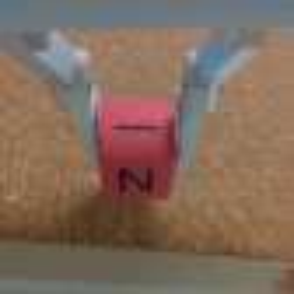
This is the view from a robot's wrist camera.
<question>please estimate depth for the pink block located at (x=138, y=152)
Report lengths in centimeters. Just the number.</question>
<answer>18.9</answer>
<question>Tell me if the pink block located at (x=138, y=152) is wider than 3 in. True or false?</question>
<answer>False.</answer>
